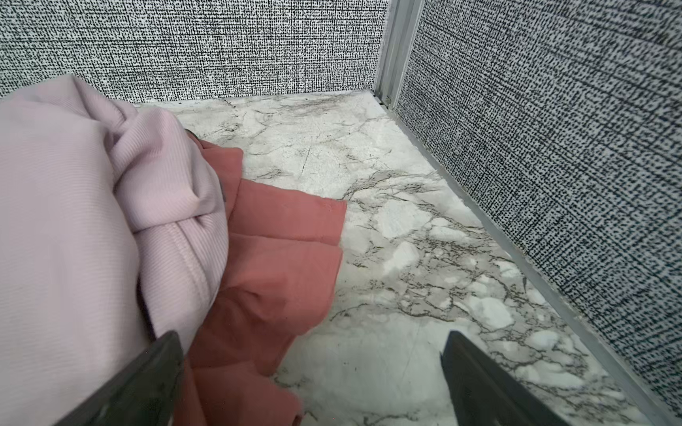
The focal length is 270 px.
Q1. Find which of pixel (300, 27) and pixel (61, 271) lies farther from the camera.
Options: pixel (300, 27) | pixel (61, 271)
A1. pixel (300, 27)

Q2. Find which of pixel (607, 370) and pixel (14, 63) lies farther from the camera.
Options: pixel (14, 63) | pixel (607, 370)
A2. pixel (14, 63)

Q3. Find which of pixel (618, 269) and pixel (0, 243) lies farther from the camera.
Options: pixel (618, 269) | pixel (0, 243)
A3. pixel (618, 269)

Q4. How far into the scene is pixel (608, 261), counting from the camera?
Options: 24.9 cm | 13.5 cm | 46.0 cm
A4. 24.9 cm

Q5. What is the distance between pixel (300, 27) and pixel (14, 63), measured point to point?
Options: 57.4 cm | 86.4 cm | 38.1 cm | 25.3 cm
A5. 38.1 cm

